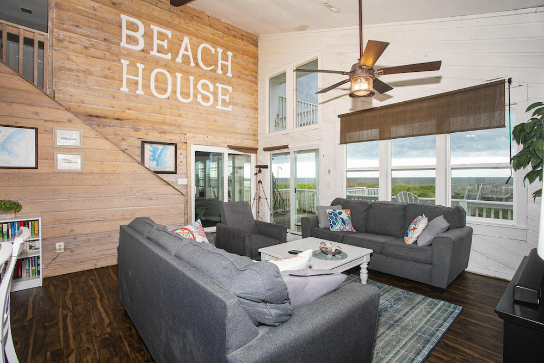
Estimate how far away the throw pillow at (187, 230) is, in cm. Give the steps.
Edges: (172, 231), (201, 221)
Physical span ≈ 31.0 cm
Span in pixels = √((201 − 172)² + (231 − 221)²) = 31 px
Focal length ≈ 260 px
Depth = focal length × physical span / span in pixels = 260 × 31.0 / 31 = 260.0 cm
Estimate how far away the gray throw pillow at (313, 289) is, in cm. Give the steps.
Edges: (288, 295), (346, 275)
Physical span ≈ 32.5 cm
Span in pixels = √((346 − 288)² + (295 − 275)²) = 61 px
Depth = focal length × physical span / span in pixels = 260 × 32.5 / 61 = 138.5 cm
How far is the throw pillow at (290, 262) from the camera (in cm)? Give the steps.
Edges: (267, 261), (312, 249)
Physical span ≈ 27.2 cm
Span in pixels = √((312 − 267)² + (261 − 249)²) = 47 px
Depth = focal length × physical span / span in pixels = 260 × 27.2 / 47 = 150.5 cm
